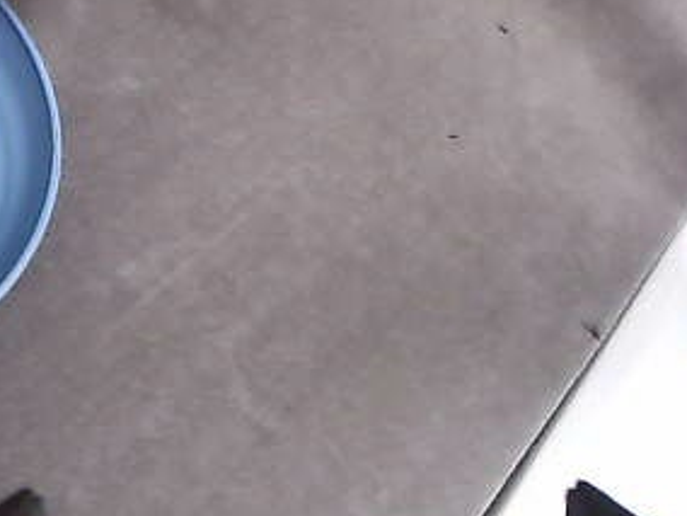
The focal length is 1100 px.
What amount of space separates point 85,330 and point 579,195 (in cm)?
24.9

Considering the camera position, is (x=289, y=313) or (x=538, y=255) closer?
(x=289, y=313)

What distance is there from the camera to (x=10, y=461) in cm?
35.0

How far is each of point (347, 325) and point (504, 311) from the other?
0.077m

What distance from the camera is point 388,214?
463 millimetres

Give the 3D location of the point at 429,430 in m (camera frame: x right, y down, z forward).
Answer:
(0.033, 0.066, 0.423)

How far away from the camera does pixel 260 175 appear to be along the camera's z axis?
1.451 ft

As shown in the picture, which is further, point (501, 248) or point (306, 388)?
point (501, 248)

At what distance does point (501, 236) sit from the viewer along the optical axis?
1.592 ft

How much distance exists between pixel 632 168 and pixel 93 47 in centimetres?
26.7

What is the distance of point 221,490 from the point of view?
37.6 centimetres

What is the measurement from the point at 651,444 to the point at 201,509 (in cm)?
20.2

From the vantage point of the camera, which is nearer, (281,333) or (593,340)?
(281,333)

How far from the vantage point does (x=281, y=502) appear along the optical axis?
0.383m

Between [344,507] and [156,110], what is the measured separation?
6.72 inches

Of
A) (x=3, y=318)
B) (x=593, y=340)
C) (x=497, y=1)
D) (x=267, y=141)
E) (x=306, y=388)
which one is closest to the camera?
(x=3, y=318)

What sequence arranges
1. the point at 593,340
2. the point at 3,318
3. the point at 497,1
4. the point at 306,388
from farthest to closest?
the point at 497,1 > the point at 593,340 > the point at 306,388 > the point at 3,318

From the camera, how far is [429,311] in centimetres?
45.0

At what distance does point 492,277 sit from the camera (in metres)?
0.472

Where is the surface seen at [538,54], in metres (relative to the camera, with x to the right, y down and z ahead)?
(0.097, -0.102, 0.551)

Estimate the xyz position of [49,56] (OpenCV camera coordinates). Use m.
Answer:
(-0.114, -0.078, 0.423)

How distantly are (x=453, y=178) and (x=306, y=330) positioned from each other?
11.3 centimetres

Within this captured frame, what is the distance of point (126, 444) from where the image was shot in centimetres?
36.9
